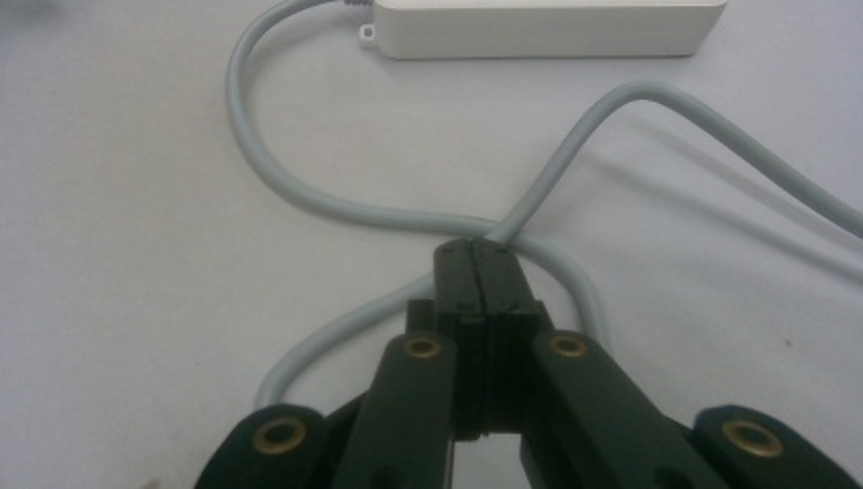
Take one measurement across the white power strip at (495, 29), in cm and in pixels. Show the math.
Real size ≈ 17.0 cm
Edge pixels: (361, 29), (709, 29)
Apparent size = 709 − 361 = 348 px
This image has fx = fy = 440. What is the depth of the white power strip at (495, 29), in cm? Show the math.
Distance from the camera = focal length × real size / apparent size = 440 × 17.0 / 348 = 21.5 cm
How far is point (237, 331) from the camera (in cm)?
15.6
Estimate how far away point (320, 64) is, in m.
0.221
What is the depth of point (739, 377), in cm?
14.9
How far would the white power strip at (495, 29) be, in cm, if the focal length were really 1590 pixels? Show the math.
Distance from the camera = focal length × real size / apparent size = 1590 × 17.0 / 348 = 77.7 cm
